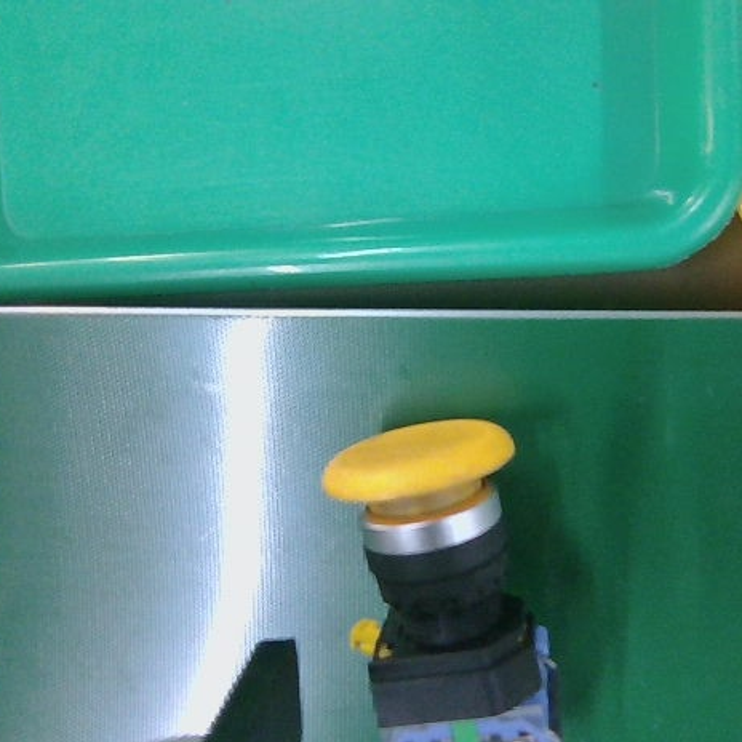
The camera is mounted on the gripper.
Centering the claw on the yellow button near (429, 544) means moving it 1.8cm left and 3.1cm up.
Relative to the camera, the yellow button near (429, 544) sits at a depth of 13.7cm.
